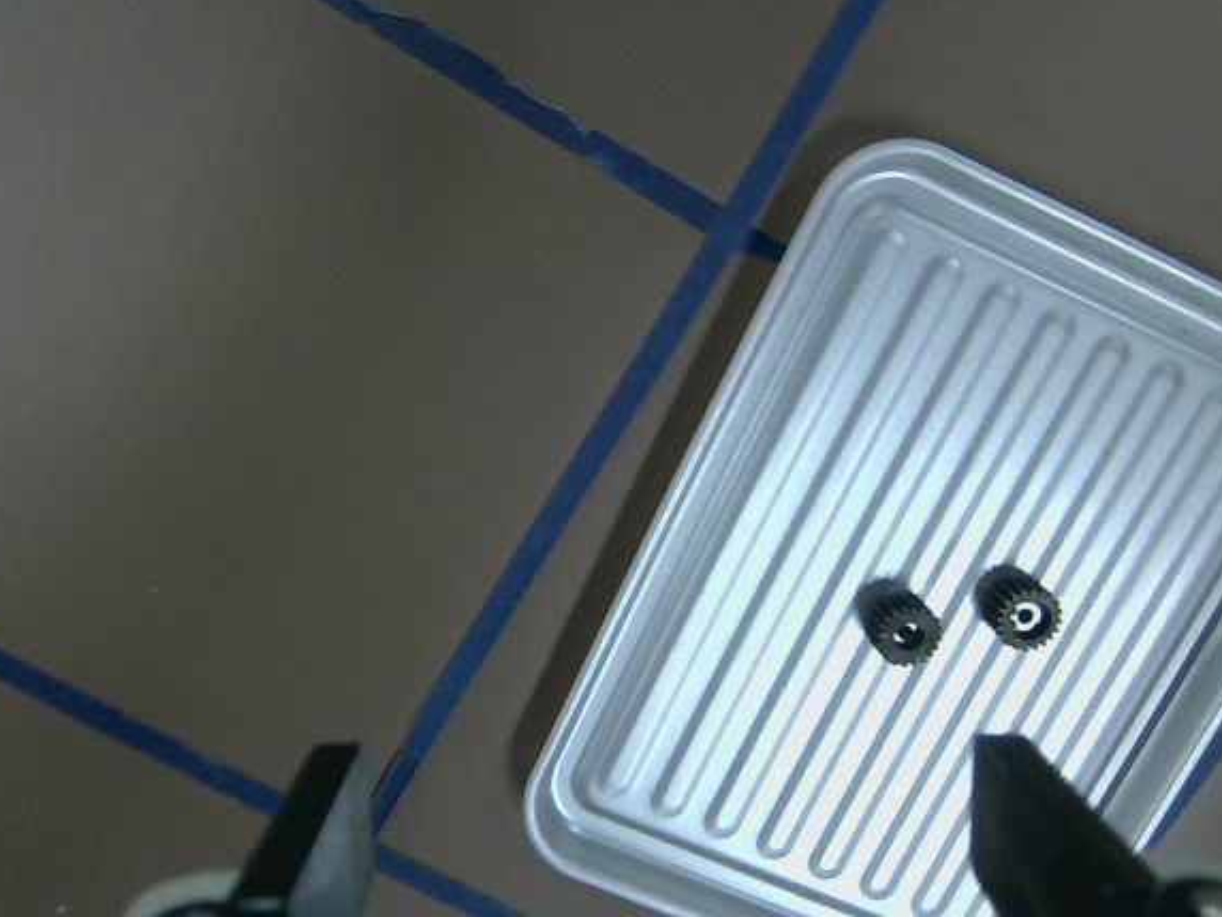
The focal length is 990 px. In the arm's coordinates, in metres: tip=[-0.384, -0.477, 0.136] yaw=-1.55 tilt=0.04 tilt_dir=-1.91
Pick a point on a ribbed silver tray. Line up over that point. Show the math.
Ribbed silver tray: at (977, 381)
Going straight down, the gripper lands at: (608, 524)
Offset right in the picture ≈ 0.113 m
Offset up in the picture ≈ 0.044 m
Picture right, in the arm's axes = (cos(yaw), sin(yaw)) = (cos(-1.55), sin(-1.55)) = (0.021, -1.000)
Picture up, in the arm's axes = (-sin(yaw), cos(yaw)) = (1.000, 0.021)
Move = offset right * picture right + offset up * picture up = 0.113 * (0.021, -1.000) + 0.044 * (1.000, 0.021) = (0.046, -0.112) m
Target = tip + move = (-0.384, -0.477) + (0.046, -0.112) = (-0.338, -0.589) m
Length of the move = sqrt(0.046^2 + (-0.112)^2) = 0.121 m
Lined up already (within 0.02 m)? 0.121 >= 0.02, so no
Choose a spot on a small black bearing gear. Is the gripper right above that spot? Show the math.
Small black bearing gear: at (1020, 608)
Going straight down, the gripper lands at: (608, 524)
Offset right in the picture ≈ 0.132 m
Offset up in the picture ≈ -0.031 m
Picture right, in the arm's axes = (cos(yaw), sin(yaw)) = (cos(-1.55), sin(-1.55)) = (0.021, -1.000)
Picture up, in the arm's axes = (-sin(yaw), cos(yaw)) = (1.000, 0.021)
Move = offset right * picture right + offset up * picture up = 0.132 * (0.021, -1.000) + (-0.031) * (1.000, 0.021) = (-0.028, -0.133) m
Target = tip + move = (-0.384, -0.477) + (-0.028, -0.133) = (-0.412, -0.610) m
Length of the move = sqrt((-0.028)^2 + (-0.133)^2) = 0.136 m
Lined up (within 0.02 m)? 0.136 >= 0.02, so no
